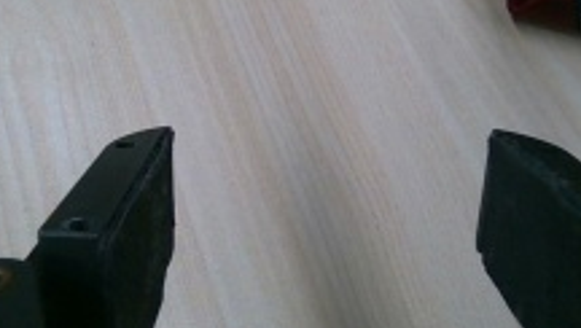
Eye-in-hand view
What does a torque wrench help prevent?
Over- or under-tightening bolts.
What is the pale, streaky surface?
It looks like a wooden or wood-effect tabletop.
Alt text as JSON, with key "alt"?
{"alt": "Two black gripper fingers, open and empty, over a pale wood-grain surface, with part of a dark red object in the top right corner."}
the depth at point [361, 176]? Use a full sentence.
Seen from the camera, point [361, 176] lies at a depth of 6.9 inches.
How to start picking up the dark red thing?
Get it fully in view first.
